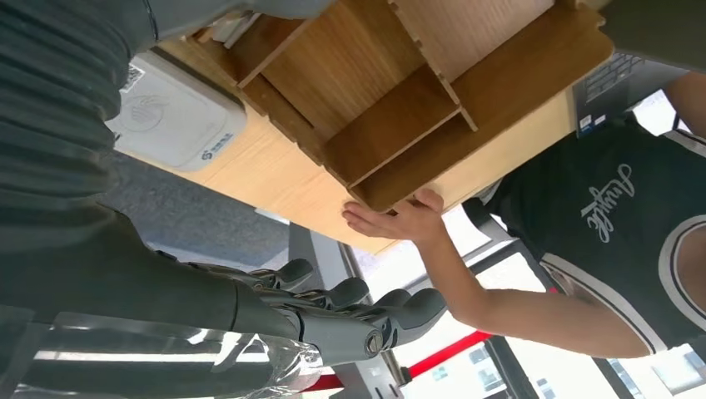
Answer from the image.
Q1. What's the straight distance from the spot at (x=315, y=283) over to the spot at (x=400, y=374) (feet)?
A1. 1.9 ft.

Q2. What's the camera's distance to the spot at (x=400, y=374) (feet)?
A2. 5.1 ft.

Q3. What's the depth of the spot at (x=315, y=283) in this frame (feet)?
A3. 4.6 ft.

